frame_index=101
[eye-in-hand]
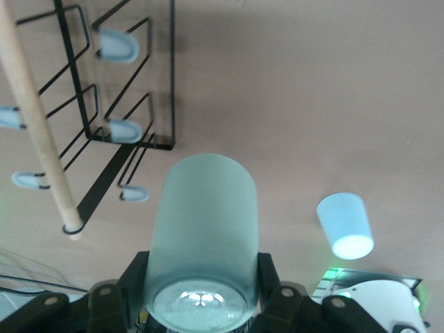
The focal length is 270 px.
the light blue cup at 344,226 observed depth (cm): 39
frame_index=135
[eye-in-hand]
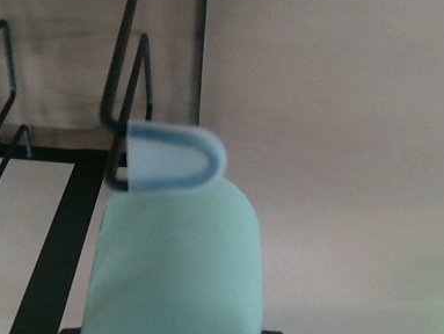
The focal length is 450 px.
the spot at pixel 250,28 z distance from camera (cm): 24
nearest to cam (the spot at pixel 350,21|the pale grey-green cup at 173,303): pale grey-green cup at 173,303
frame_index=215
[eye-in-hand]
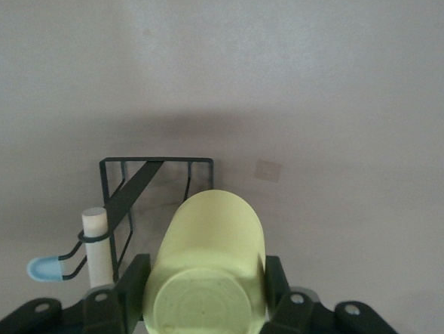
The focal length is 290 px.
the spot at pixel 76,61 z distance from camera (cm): 32
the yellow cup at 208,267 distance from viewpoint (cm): 12
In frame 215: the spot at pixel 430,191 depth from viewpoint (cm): 35
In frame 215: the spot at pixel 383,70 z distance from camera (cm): 31
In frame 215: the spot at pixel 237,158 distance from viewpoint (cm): 34
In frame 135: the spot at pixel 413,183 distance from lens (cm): 31
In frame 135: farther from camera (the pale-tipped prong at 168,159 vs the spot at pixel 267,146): spot at pixel 267,146
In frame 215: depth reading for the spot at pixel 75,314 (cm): 11
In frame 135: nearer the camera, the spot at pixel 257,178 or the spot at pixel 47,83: spot at pixel 47,83
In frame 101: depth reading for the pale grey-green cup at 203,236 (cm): 13
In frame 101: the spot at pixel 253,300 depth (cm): 13
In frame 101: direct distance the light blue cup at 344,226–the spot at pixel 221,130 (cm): 23
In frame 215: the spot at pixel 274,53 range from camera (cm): 31
